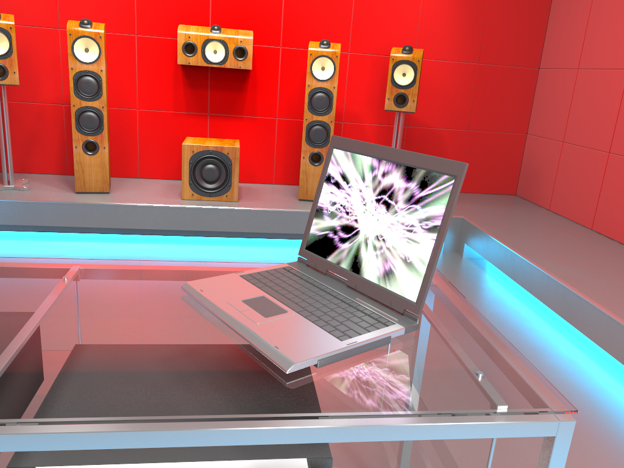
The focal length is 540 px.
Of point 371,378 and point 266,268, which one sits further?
point 266,268

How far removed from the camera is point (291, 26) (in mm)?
3834

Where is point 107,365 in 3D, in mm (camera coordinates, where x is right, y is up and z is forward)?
(-281, -181, 742)

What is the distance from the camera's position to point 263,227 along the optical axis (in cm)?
342

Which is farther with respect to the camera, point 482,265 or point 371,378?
point 482,265

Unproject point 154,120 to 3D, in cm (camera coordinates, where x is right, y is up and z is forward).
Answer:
(-114, 82, 390)

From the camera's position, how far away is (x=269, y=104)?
13.0ft

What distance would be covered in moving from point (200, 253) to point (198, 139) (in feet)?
2.68

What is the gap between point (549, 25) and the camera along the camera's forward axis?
4043mm

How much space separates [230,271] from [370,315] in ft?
1.11

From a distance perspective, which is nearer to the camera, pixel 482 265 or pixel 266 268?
pixel 266 268

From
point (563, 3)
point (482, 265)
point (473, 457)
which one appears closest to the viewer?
point (473, 457)

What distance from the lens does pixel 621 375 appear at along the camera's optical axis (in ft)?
7.28

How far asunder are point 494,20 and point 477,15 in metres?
0.14

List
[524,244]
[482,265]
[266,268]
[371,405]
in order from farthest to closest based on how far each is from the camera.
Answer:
1. [482,265]
2. [524,244]
3. [266,268]
4. [371,405]

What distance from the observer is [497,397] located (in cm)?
74

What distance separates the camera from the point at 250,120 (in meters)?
3.99

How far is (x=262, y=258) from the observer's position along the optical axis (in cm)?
326

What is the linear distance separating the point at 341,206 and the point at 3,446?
68 cm

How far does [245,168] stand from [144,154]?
741 millimetres

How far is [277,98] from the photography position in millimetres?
3967

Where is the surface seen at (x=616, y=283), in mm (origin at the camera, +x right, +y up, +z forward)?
(1437, -232, 2552)

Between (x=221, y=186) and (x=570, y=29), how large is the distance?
2671mm
